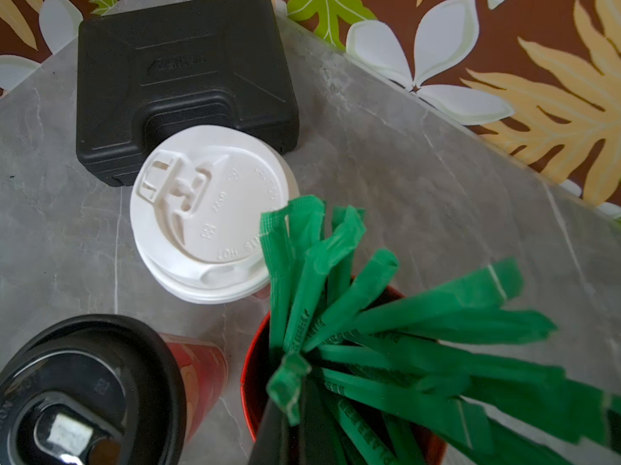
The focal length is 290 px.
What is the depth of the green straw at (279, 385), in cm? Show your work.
Real size ≈ 1.0 cm
Edge pixels: (268, 383), (301, 390)
Size in pixels = √((301 - 268)² + (390 - 383)²) = 34 px
Distance from the camera = focal length × real size / size in pixels = 290 × 1.0 / 34 = 8.5 cm
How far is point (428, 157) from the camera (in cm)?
34.9
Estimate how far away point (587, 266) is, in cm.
30.9
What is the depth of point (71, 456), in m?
0.113
